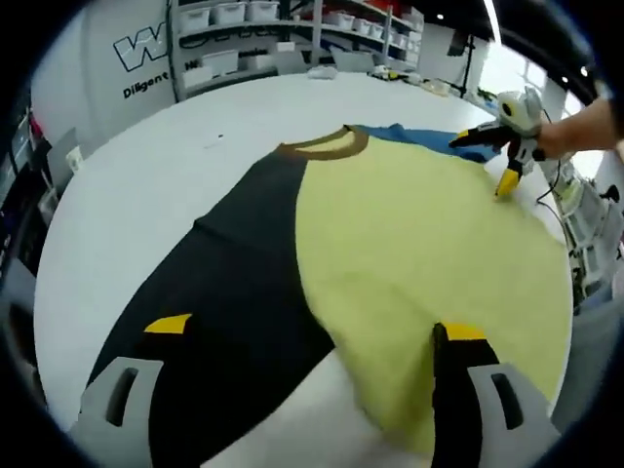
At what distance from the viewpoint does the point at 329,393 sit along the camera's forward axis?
0.290ft

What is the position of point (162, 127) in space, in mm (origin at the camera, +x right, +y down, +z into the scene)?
(-388, -269, 364)

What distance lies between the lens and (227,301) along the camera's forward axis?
11.9cm

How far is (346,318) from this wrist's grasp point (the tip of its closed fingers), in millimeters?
22

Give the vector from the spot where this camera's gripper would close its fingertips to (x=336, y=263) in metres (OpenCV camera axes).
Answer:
(0.017, -0.030, 0.016)

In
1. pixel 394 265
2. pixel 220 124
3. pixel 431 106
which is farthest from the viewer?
pixel 431 106

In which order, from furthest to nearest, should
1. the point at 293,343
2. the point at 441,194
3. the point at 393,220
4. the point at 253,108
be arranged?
the point at 253,108 > the point at 441,194 > the point at 393,220 > the point at 293,343

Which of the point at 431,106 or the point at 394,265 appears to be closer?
the point at 394,265

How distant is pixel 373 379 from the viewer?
0.298 feet

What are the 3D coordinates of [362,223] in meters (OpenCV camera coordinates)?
(0.037, -0.008, 0.164)

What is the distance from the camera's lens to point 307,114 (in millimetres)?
339

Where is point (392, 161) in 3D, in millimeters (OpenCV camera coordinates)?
(94, -89, 232)

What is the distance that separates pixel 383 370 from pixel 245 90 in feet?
2.52

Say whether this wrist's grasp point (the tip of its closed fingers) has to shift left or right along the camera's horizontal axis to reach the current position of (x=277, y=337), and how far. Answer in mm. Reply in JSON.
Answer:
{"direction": "left", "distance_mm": 20}

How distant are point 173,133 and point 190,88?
1547 mm

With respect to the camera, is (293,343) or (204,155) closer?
(293,343)

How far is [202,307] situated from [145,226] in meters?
0.12

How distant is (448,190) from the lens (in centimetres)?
20.5

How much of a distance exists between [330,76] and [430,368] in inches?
37.68

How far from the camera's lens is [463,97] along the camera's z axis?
4.229 feet

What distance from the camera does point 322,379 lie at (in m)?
0.09

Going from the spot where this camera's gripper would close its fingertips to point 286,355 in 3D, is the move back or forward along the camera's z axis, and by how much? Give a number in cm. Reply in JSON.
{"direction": "back", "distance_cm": 2.4}

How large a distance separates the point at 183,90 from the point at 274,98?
5.022 feet

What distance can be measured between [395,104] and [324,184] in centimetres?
45.1

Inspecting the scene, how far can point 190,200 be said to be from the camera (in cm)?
18.2

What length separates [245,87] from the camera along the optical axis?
0.59 m

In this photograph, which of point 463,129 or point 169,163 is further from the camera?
point 463,129
